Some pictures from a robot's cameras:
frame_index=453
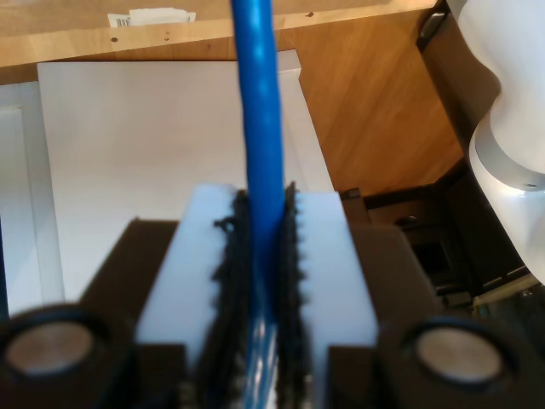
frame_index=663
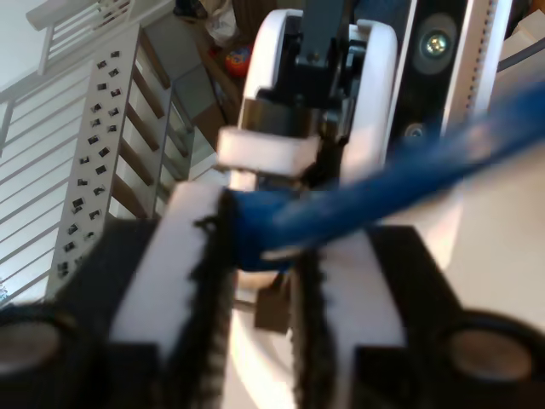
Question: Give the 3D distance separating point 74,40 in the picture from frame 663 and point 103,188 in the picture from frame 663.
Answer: 0.899 metres

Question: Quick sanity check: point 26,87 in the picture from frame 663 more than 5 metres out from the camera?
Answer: no

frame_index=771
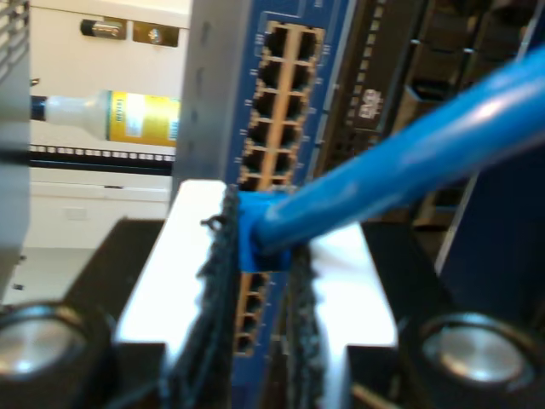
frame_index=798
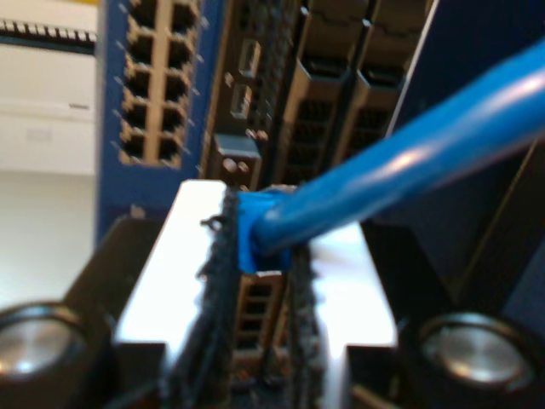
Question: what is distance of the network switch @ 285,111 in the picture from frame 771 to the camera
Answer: 0.237 metres

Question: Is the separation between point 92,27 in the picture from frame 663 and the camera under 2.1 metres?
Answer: no

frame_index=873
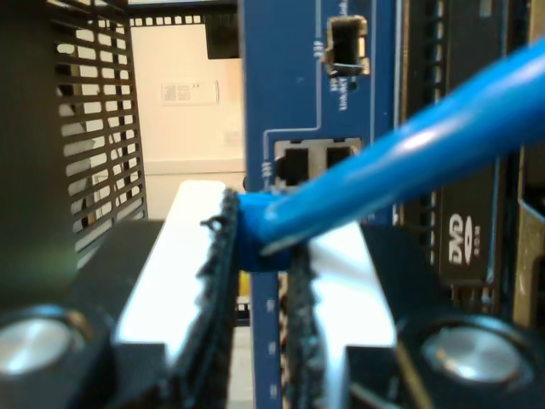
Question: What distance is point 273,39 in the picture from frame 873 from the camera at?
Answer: 0.145 metres

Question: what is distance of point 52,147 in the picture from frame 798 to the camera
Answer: 3.026 metres

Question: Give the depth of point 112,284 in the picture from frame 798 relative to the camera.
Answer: 0.073 metres

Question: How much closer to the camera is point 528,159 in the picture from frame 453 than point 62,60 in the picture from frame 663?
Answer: 2.426 metres

